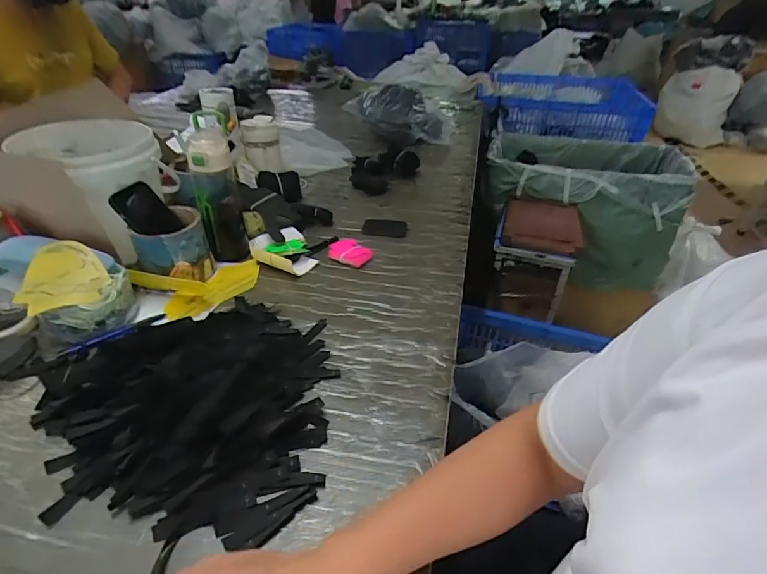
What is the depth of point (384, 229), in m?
0.90
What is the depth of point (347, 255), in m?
0.81
